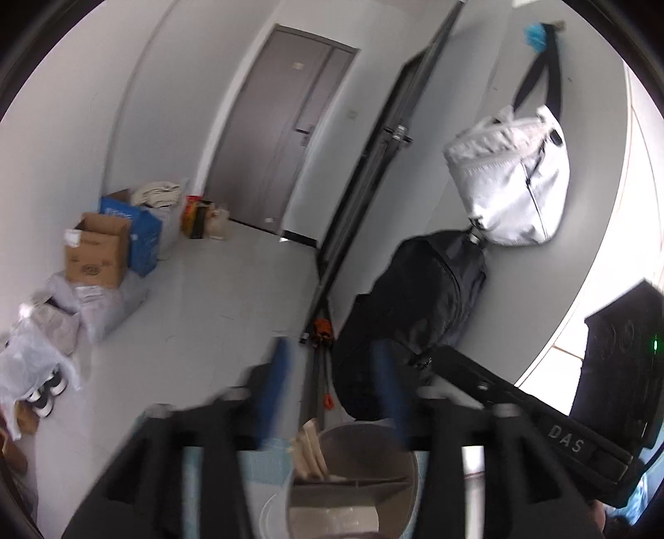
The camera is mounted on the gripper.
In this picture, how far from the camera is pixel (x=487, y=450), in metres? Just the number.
0.061
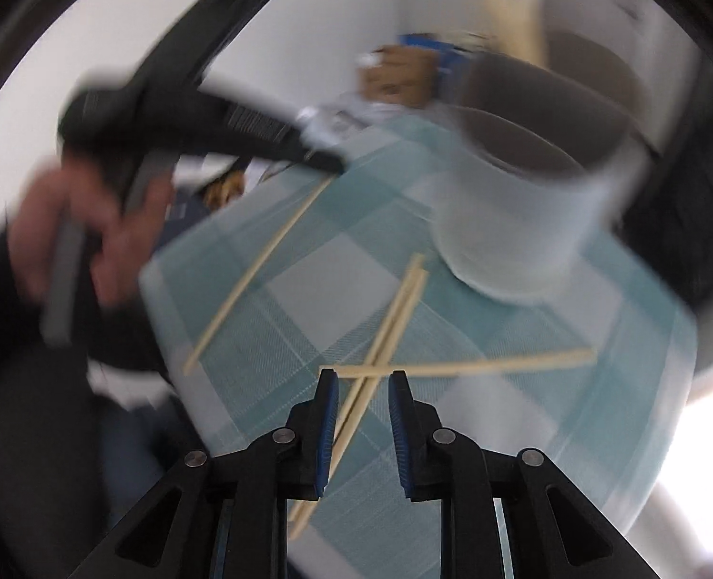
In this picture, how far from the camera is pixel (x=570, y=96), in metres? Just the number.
0.111
